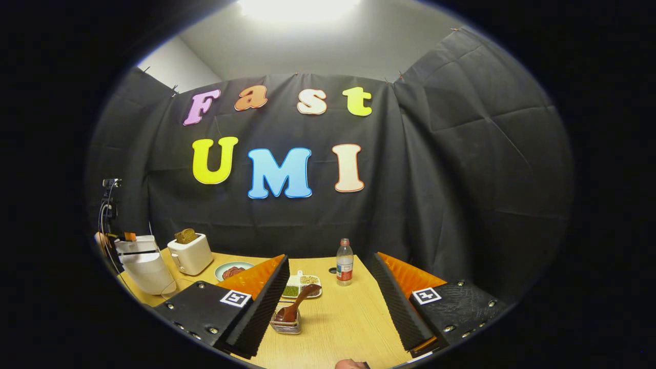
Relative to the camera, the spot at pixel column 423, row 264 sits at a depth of 0.60 m.
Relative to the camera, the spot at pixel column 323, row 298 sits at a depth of 0.44 m.
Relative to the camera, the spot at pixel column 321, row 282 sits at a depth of 0.54 m.
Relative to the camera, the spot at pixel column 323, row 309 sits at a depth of 0.38 m.
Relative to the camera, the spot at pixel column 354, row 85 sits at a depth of 0.97 m.
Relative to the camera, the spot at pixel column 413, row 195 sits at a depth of 0.76 m.
